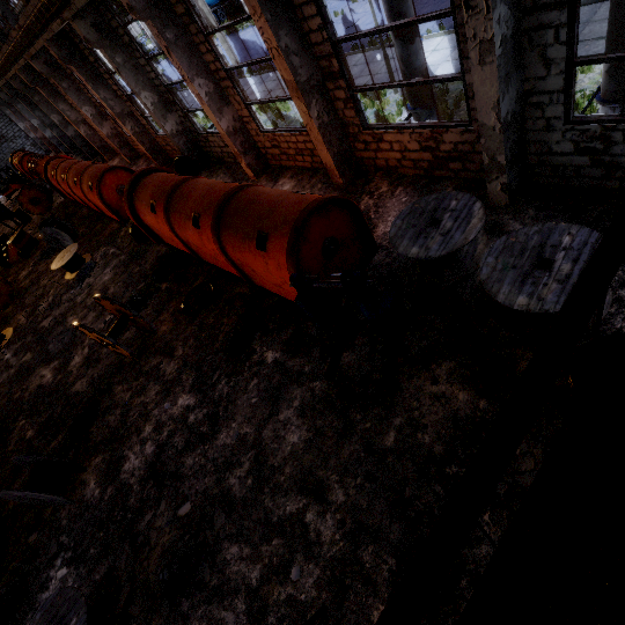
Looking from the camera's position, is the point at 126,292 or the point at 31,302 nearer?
the point at 126,292

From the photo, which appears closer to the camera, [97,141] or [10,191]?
[97,141]

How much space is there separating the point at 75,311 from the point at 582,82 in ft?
58.5

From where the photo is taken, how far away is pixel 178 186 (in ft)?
35.8

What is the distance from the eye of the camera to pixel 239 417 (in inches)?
308

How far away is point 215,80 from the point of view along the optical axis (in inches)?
456

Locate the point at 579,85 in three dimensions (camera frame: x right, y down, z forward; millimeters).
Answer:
(6734, -5749, 9606)

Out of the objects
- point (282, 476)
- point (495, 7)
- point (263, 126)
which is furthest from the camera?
point (263, 126)

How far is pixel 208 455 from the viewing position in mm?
7589

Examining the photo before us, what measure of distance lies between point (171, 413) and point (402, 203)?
24.8 feet

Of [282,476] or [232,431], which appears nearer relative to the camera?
[282,476]

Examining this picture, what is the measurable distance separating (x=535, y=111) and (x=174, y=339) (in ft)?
31.9

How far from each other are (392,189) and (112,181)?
43.5 ft

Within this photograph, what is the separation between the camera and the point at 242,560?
6.06m

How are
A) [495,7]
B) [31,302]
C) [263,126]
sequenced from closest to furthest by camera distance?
[495,7] < [263,126] < [31,302]

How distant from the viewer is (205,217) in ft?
31.0

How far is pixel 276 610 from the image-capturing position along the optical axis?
5.44 m

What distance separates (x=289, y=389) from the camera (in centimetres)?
766

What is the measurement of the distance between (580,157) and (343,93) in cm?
524

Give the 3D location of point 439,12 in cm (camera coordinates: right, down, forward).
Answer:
(214, -508, 636)

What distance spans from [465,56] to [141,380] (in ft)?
33.7

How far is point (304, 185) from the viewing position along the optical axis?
1184 cm

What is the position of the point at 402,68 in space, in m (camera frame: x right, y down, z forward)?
(2.06, -5.63, 8.66)
